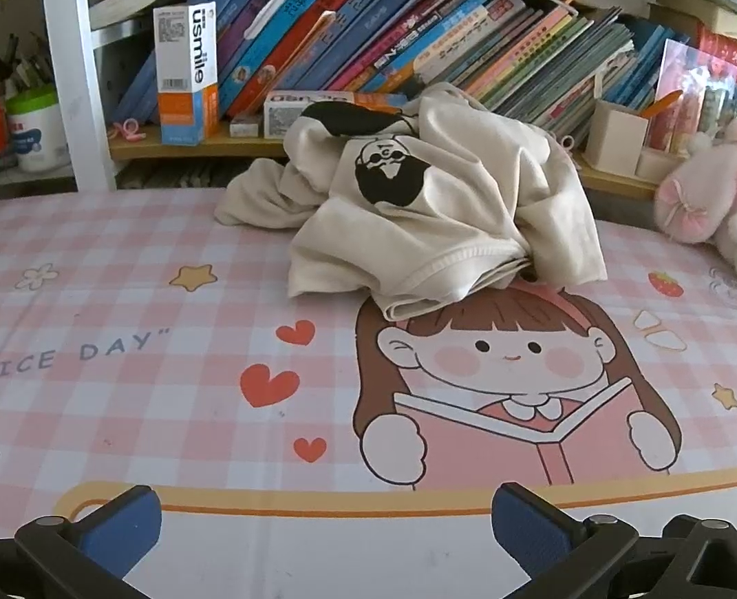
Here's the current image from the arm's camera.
Between the spot at pixel 68,559 and the spot at pixel 46,303, the nearer to the camera turns out to be the spot at pixel 68,559.
Checking the spot at pixel 179,74 against the spot at pixel 498,51, the farther from the camera turns out to be the spot at pixel 498,51.
The distance from the camera to the spot at pixel 454,71 is 52 cm.
The camera sees the spot at pixel 533,76 at a depth of 51 cm.
The depth of the spot at pixel 636,201 is 54 cm.
